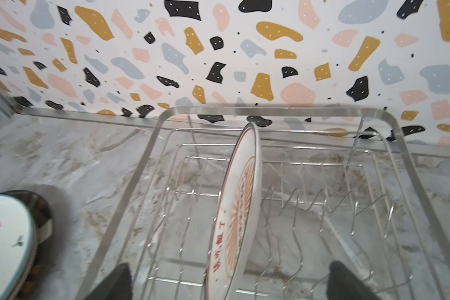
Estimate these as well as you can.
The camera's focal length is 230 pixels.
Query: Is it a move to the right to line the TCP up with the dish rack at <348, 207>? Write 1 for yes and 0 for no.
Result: 1
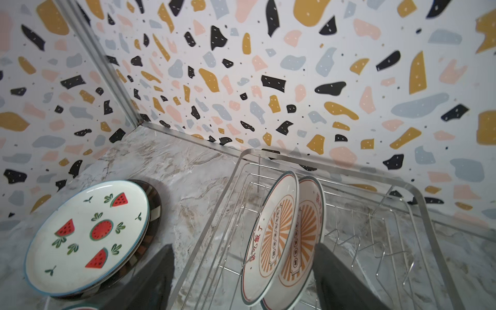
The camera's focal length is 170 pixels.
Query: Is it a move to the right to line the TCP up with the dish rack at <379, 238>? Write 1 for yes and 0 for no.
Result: 1
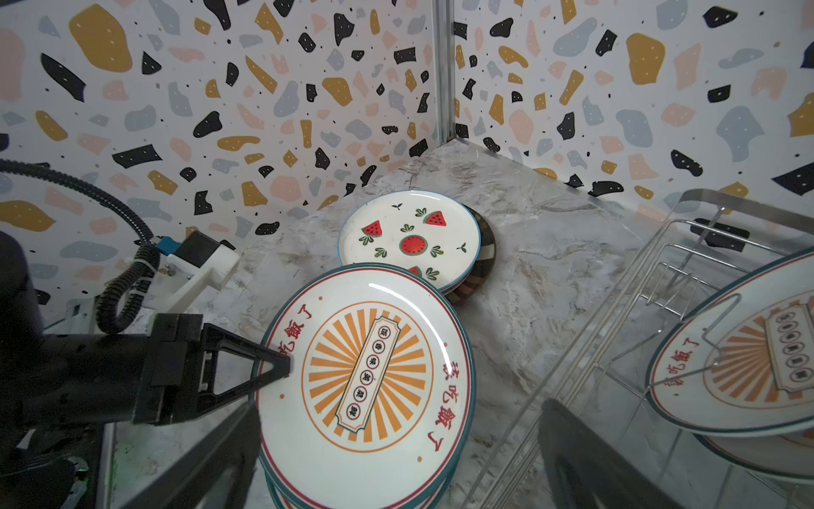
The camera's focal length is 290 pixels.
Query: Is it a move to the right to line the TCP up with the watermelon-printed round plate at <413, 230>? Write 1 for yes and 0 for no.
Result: 1
